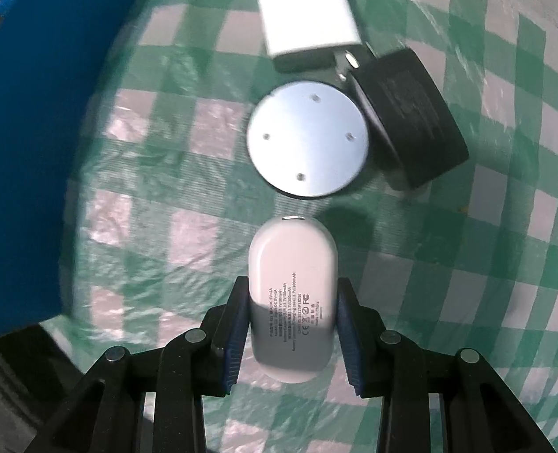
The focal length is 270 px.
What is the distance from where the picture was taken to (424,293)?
0.14 metres

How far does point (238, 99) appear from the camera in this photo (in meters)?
0.15

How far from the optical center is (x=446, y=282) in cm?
14.1

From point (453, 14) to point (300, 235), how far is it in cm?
18.8

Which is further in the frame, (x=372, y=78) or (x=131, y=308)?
(x=131, y=308)

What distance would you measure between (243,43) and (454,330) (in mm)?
228

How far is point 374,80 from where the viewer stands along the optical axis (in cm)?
10.7

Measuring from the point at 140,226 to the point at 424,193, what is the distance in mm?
172

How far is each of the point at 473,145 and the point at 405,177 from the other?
68 millimetres

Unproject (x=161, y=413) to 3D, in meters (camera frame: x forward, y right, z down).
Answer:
(0.048, -0.028, 0.043)

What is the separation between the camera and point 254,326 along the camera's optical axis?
0.363 feet

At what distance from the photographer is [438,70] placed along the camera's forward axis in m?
0.13

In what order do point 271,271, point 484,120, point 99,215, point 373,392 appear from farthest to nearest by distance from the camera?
point 99,215
point 484,120
point 271,271
point 373,392

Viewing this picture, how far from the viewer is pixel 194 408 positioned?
0.05 m

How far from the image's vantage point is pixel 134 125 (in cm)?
15.0

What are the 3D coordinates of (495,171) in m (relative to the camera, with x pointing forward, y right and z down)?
(0.130, 0.137, -0.034)

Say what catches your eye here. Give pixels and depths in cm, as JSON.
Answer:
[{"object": "round silver disc", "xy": [307, 145], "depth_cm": 11.9}, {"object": "black adapter", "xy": [411, 120], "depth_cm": 10.6}, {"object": "white oval case", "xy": [292, 290], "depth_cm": 10.4}, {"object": "white square adapter", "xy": [307, 18], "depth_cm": 11.5}]

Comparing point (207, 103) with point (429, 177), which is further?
point (207, 103)
